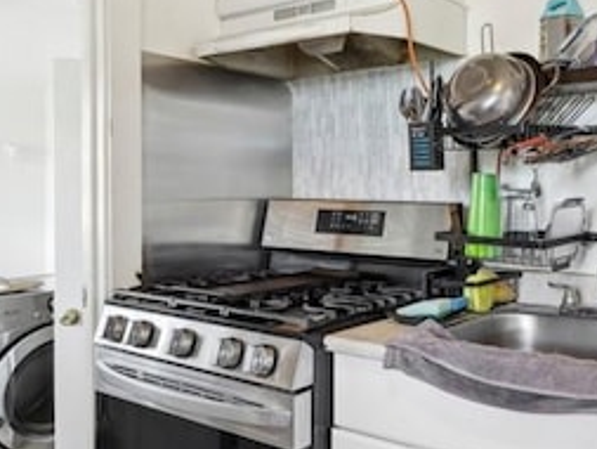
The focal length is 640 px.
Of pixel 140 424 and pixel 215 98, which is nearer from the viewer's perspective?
pixel 140 424

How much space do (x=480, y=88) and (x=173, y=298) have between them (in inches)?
37.9

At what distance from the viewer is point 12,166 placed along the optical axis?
4738 mm

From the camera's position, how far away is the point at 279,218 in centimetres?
233

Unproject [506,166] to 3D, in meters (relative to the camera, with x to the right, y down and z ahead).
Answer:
(0.62, -0.17, 1.81)

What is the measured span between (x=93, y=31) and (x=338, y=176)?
33.4 inches

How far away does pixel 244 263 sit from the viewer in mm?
2357

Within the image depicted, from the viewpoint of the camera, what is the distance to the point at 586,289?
162cm

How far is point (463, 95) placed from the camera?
1.58 metres

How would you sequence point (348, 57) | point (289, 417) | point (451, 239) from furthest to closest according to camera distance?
point (348, 57) → point (451, 239) → point (289, 417)

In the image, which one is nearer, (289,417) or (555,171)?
(289,417)

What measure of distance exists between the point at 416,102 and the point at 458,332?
0.66 m

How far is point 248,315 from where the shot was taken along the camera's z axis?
5.10 feet

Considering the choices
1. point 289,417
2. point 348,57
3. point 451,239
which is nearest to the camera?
point 289,417

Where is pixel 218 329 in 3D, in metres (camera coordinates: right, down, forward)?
(-0.16, 0.24, 1.58)

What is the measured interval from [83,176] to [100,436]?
2.42ft

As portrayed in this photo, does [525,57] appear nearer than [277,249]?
Yes

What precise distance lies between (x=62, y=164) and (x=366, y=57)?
1.08 metres

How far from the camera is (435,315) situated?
58.4 inches

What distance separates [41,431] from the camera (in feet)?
9.58

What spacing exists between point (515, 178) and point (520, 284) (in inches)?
12.4

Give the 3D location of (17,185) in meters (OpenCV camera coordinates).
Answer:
(-1.74, -0.27, 4.78)

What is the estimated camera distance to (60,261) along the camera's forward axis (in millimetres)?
2343
